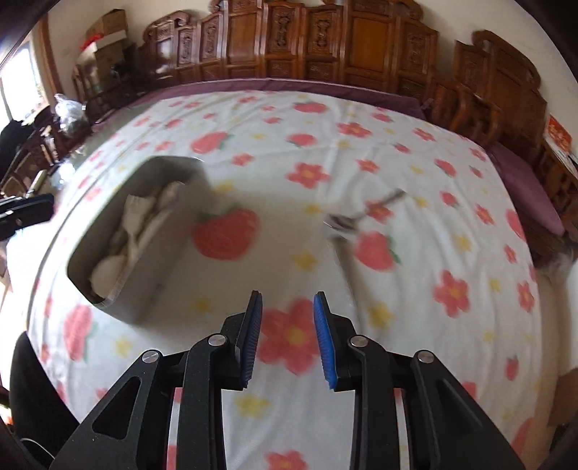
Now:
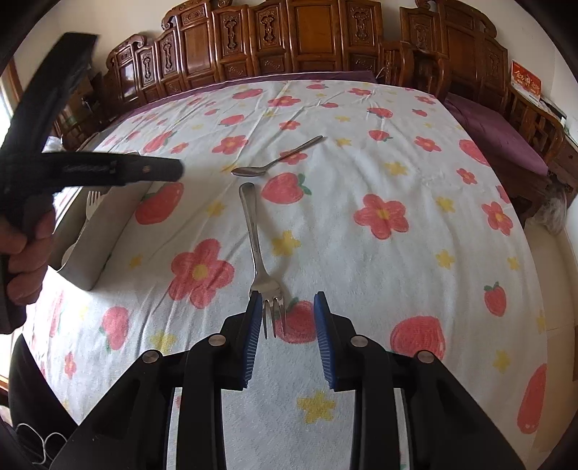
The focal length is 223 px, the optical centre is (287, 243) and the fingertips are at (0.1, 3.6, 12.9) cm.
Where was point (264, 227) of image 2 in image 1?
[361, 295]
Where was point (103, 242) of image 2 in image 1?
[153, 269]
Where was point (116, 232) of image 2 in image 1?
[170, 258]
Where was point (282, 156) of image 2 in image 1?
[368, 208]
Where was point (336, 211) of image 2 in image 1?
[421, 286]
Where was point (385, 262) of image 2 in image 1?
[452, 337]
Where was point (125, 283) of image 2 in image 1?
[188, 330]
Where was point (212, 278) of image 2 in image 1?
[309, 344]
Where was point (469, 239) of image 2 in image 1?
[505, 318]
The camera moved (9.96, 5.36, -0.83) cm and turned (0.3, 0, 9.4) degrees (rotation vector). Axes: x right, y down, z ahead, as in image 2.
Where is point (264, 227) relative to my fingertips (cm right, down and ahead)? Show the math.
Match in image 1: (361, 295)
Lens distortion: small
With the camera's turn undone = (361, 295) rotated by (-0.3, 0, -9.4) degrees = (369, 283)
Shift in x = 369 − 264 = 105 px
Pixels from centre = 369 − 287 = 82 px
Depth = (focal length × move right − pixels from centre × move ahead) ÷ shift = (223 × 9.96 − 82 × (-0.83)) ÷ 105 = (2221.08 − (-68.06)) ÷ 105 = 2289.14 ÷ 105 = 21.8 cm
Right of the camera = (x − centre x) × depth ÷ focal length = (264 − 287) × 21.8 ÷ 223 = -2.2 cm
Down from the camera = (y − centre y) × depth ÷ focal length = (227 − 243) × 21.8 ÷ 223 = -1.6 cm
From the fingertips = (right, down, depth) − fingertips = (-2.2, -1.6, 21.8) − (0.1, 3.6, 12.9) = (-2.3, -5.2, 8.9) cm
Between the fingers? no
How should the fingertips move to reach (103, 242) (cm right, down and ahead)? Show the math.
Match in image 1: (153, 269)
Lens distortion: too large to triangulate
Depth by eye ≈ 20.6 cm
Right of the camera ≈ -22.9 cm
Down from the camera ≈ -0.2 cm
From the fingertips = (right, down, depth) − fingertips = (-22.9, -0.2, 20.6) − (0.1, 3.6, 12.9) = (-23.0, -3.8, 7.7) cm
Between the fingers? no
